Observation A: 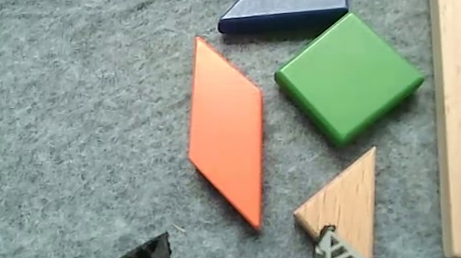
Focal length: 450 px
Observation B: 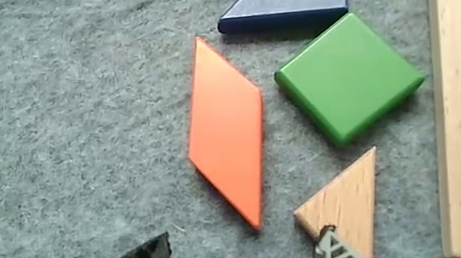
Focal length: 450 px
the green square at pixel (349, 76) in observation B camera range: 15 cm
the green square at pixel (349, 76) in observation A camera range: 15 cm
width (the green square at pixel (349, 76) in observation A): 4 cm
